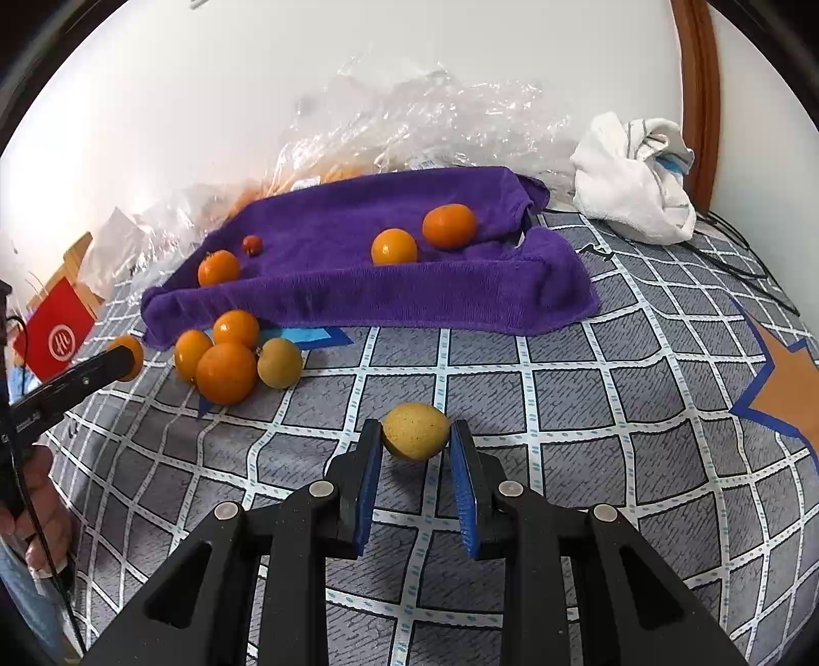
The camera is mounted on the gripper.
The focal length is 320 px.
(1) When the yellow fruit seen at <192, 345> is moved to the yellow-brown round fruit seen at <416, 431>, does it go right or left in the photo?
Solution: right
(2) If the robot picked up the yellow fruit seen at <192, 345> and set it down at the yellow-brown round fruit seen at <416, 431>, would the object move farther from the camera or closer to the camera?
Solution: closer
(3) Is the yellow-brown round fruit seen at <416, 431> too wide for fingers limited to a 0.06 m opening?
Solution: no
